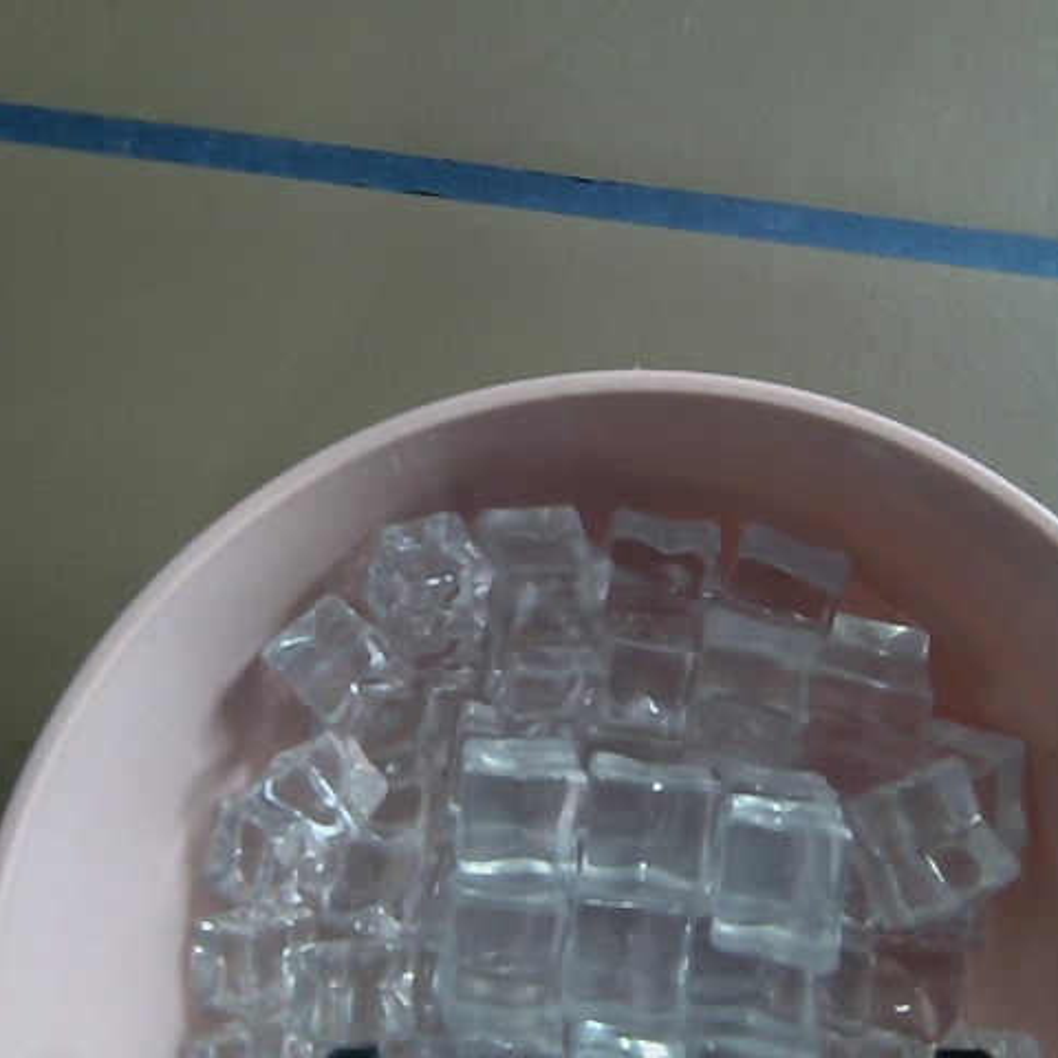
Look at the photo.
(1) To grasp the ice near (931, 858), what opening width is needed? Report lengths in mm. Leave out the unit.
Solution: 25
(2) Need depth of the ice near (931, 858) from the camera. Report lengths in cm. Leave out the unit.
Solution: 19
